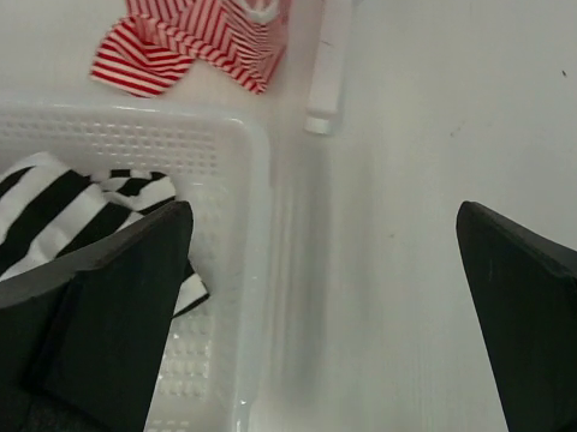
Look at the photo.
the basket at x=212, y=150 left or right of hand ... left
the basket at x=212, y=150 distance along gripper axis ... 174 millimeters
